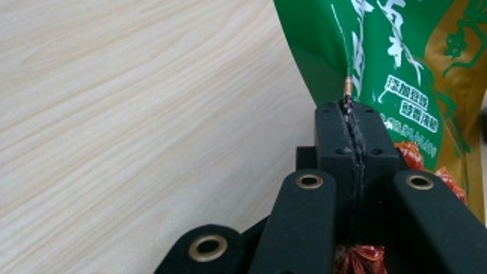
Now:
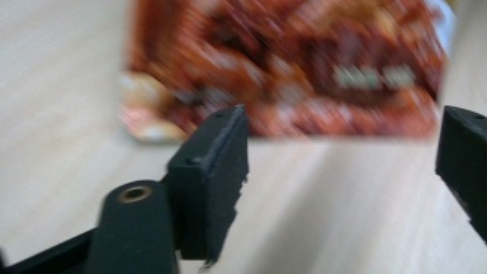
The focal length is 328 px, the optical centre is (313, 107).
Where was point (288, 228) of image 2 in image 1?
out of view
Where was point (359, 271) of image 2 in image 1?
out of view
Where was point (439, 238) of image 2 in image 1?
out of view
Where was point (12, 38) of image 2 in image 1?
[70, 185]
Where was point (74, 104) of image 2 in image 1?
[120, 264]
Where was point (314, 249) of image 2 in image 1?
out of view
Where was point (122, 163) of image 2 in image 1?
out of view
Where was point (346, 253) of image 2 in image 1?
out of view
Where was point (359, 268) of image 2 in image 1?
out of view
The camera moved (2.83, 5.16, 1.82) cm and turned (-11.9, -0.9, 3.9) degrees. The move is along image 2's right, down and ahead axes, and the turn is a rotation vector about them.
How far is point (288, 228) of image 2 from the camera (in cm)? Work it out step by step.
In image 1: out of view, so can't triangulate
Estimated depth ≈ 14.8 cm
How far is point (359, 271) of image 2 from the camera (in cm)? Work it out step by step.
In image 1: out of view, so can't triangulate
Estimated depth ≈ 14.3 cm
